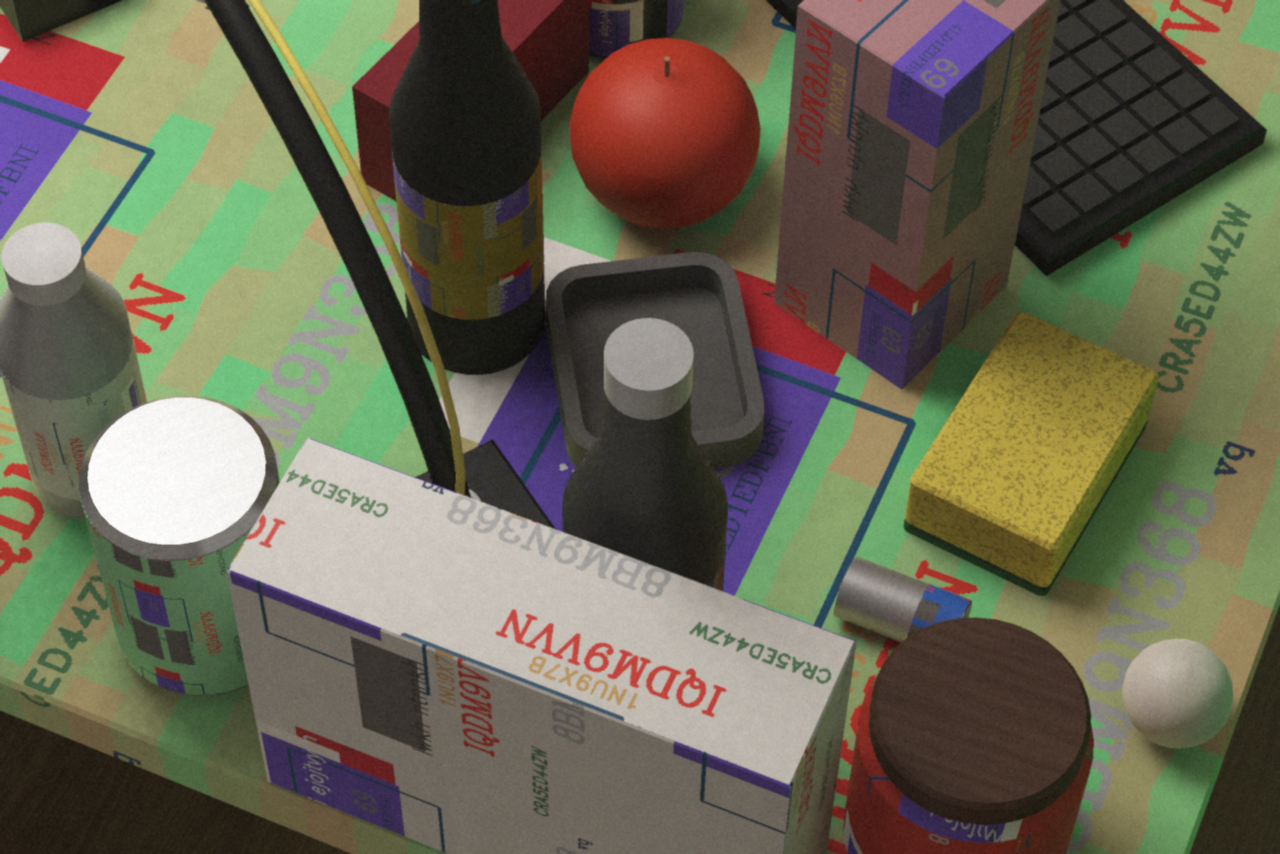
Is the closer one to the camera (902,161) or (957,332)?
(902,161)

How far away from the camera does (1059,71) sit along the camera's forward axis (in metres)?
1.340

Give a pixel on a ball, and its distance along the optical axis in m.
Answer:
(1178, 693), 1.129 m

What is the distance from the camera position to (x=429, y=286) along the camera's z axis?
121.7cm

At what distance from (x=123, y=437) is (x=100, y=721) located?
128 mm

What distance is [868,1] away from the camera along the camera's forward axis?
44.44 inches

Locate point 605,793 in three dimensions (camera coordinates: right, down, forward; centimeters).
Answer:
(-1.2, 12.9, 103.3)

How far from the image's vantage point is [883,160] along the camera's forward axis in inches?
45.50

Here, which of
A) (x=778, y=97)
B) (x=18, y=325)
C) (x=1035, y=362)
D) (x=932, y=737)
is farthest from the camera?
(x=778, y=97)

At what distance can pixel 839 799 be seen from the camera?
1.146m

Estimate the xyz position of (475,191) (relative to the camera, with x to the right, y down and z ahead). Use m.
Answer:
(-0.065, -0.093, 1.159)

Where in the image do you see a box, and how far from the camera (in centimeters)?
[524, 679], 99.6 centimeters

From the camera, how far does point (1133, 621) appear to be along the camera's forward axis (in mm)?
1194

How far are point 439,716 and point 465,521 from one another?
7.0 cm

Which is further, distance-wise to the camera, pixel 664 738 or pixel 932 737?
pixel 932 737

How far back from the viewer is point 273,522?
3.380 feet

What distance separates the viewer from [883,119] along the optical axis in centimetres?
113.8

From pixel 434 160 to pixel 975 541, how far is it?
0.268 m

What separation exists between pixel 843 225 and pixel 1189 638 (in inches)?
8.62
